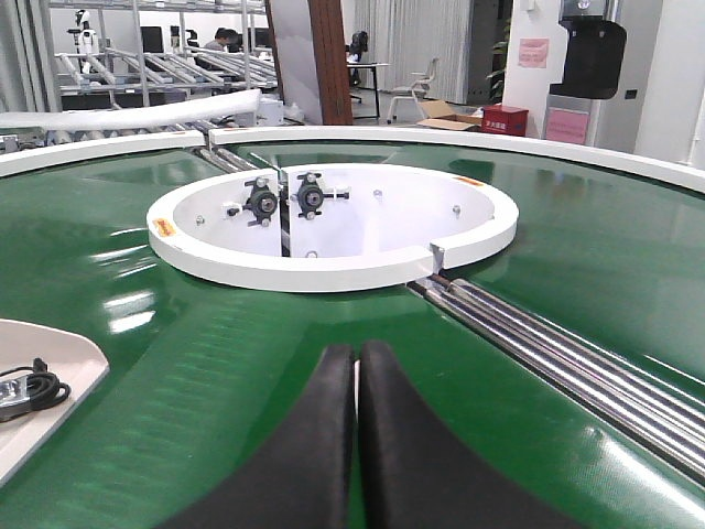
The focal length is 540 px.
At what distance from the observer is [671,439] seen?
0.469 metres

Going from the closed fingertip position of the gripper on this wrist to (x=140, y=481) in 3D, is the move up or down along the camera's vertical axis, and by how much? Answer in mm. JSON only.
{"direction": "down", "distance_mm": 148}

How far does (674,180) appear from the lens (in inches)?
49.26

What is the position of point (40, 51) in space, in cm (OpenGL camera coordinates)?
(-130.9, 81.9, -230.7)

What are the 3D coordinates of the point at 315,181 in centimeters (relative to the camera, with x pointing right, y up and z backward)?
(-8.2, 14.5, -121.3)

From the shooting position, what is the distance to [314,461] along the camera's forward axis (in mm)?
73

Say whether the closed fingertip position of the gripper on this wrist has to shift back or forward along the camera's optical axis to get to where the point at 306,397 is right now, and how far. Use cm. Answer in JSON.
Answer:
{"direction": "back", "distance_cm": 2.8}

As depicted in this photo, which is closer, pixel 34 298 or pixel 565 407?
pixel 565 407

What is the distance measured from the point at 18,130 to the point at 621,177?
1886 millimetres

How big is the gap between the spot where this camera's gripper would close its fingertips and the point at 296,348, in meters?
0.483

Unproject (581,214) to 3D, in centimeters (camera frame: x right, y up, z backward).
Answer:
(43.7, 6.2, -105.2)

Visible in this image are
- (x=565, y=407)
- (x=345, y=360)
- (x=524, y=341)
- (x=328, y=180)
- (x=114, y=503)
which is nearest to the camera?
(x=345, y=360)

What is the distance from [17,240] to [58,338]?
42.2 cm

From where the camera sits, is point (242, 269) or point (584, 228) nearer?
point (242, 269)

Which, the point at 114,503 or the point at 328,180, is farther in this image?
the point at 328,180

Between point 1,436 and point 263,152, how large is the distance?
46.88 inches

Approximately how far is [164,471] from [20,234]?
654 millimetres

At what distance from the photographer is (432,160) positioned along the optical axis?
1.493 m

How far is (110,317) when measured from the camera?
652mm

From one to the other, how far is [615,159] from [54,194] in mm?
1312

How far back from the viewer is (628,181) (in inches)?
50.47

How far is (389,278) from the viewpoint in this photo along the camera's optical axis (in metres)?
0.723

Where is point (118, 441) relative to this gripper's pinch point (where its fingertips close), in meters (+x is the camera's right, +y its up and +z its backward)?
(-0.195, -0.132, -0.338)

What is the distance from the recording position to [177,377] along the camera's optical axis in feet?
1.778

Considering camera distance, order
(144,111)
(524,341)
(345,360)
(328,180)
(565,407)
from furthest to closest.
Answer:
1. (144,111)
2. (328,180)
3. (524,341)
4. (565,407)
5. (345,360)

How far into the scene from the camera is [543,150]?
1.546 m

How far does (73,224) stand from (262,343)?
1.783 feet
